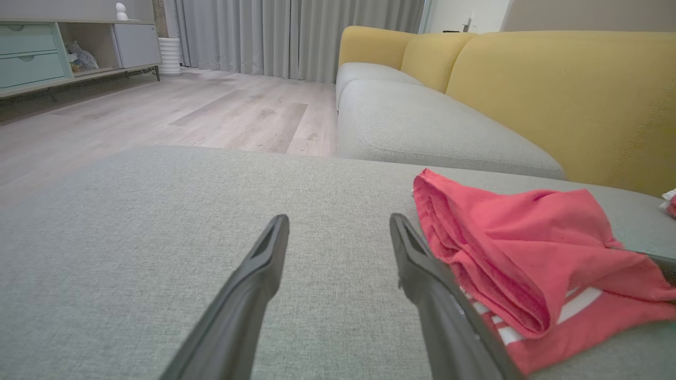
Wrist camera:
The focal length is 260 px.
What's the depth to point column 576, row 151? Use cm.
65.2 cm, roughly.
Depth estimate for point column 341, row 230, please. Use cm.
24.0 cm, roughly.
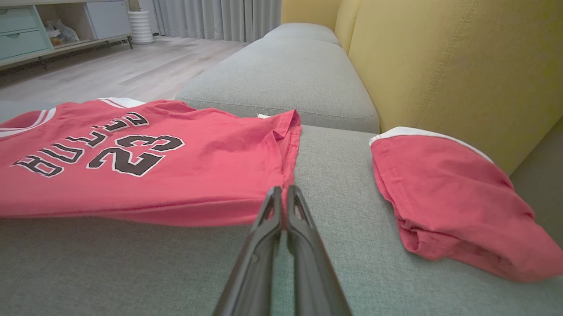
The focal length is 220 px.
What's the depth to point column 352, row 249? Use cm.
18.2 cm, roughly.
Depth estimate for point column 129, row 299, please. Use cm.
14.0 cm, roughly.
